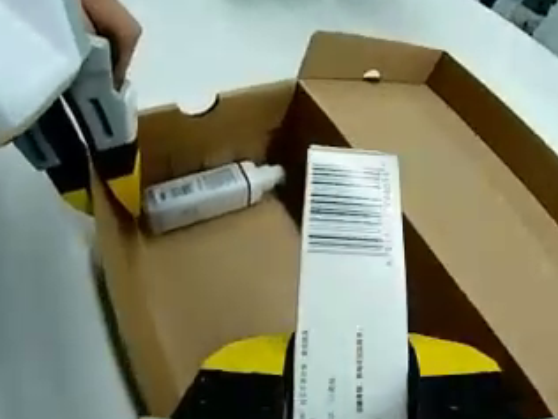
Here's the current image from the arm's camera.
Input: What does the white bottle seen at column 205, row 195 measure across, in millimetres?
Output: 34 mm.
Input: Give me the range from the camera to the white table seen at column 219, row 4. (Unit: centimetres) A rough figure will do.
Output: 55 cm.
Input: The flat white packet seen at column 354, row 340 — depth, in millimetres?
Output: 84 mm.
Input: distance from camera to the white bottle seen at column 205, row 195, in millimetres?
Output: 255 mm.
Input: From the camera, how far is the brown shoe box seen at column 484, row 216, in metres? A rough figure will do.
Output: 0.23 m.
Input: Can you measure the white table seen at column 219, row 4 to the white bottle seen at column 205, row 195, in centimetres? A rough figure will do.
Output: 42 cm.
